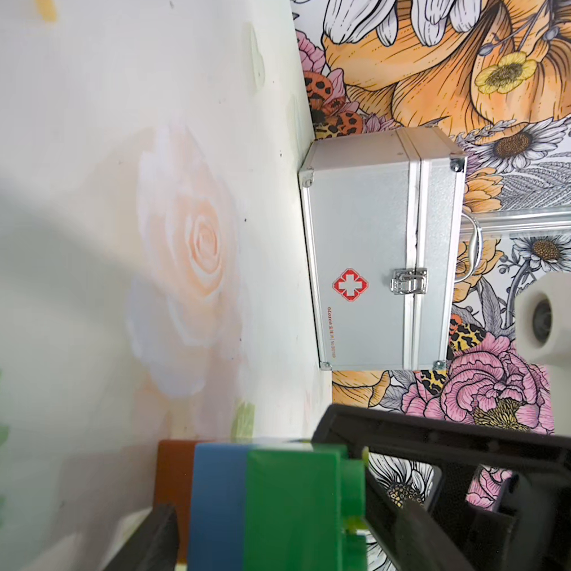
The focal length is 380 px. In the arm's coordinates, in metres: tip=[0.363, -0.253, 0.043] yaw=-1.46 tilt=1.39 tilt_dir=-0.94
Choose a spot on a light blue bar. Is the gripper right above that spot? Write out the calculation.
Light blue bar: at (218, 519)
Going straight down, the gripper lands at: (291, 525)
Gap right in the image ~ -0.015 m
Gap up in the image ~ 0.007 m
Image right, in the arm's axes = (cos(yaw), sin(yaw)) = (cos(-1.46), sin(-1.46)) = (0.111, -0.994)
Image up, in the arm's axes = (-sin(yaw), cos(yaw)) = (0.994, 0.111)
Move = gap right * image right + gap up * image up = -0.015 * (0.111, -0.994) + 0.007 * (0.994, 0.111) = (0.005, 0.016) m
New position = tip + move = (0.363, -0.253) + (0.005, 0.016) = (0.368, -0.237) m
Distance to move = sqrt(0.005**2 + 0.016**2) = 0.017 m
Lined up (within 0.02 m)? 0.017 < 0.02, so yes
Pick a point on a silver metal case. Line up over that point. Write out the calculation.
Silver metal case: at (377, 251)
Going straight down, the gripper lands at: (291, 525)
Gap right in the image ~ 0.329 m
Gap up in the image ~ 0.125 m
Image right, in the arm's axes = (cos(yaw), sin(yaw)) = (cos(-1.46), sin(-1.46)) = (0.111, -0.994)
Image up, in the arm's axes = (-sin(yaw), cos(yaw)) = (0.994, 0.111)
Move = gap right * image right + gap up * image up = 0.329 * (0.111, -0.994) + 0.125 * (0.994, 0.111) = (0.161, -0.313) m
New position = tip + move = (0.363, -0.253) + (0.161, -0.313) = (0.524, -0.566) m
Distance to move = sqrt(0.161**2 + (-0.313)**2) = 0.352 m
Already lined up (within 0.02 m)? 0.352 >= 0.02, so no
